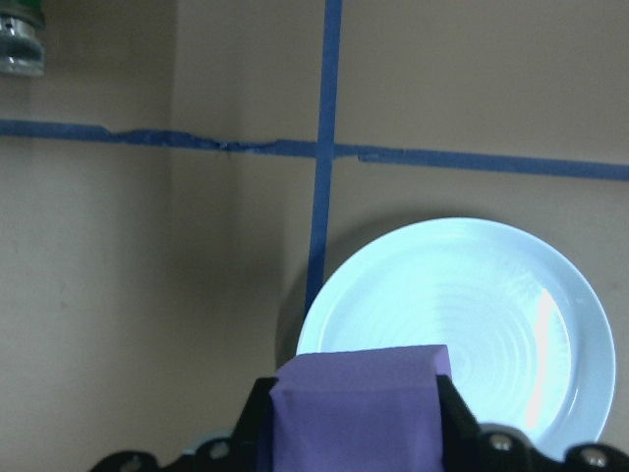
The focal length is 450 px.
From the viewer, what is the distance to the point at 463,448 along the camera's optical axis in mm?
119

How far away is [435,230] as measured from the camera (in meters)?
0.274

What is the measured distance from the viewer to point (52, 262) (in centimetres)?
29.1

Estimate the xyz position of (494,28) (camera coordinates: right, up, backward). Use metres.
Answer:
(0.106, 0.124, -0.272)

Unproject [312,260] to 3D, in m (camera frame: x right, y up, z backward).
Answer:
(-0.004, -0.016, -0.286)

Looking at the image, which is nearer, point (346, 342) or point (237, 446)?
point (237, 446)

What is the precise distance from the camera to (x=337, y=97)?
27.8cm

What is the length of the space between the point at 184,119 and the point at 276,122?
5.7cm

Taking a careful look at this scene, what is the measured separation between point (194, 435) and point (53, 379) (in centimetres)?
10.0

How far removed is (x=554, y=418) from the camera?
11.32 inches

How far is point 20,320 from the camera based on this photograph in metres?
0.295

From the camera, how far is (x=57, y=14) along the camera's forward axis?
27.7cm

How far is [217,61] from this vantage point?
10.92 inches

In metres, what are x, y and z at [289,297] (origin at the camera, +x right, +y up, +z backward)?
(-0.018, -0.039, -0.289)

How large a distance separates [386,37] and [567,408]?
256mm

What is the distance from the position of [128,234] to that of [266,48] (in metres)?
0.144

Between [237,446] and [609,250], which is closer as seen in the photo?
[237,446]

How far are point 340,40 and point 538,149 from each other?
137 millimetres

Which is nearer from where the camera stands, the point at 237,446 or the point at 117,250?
the point at 237,446

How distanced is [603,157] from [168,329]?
0.292m

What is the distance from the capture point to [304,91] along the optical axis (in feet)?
0.910
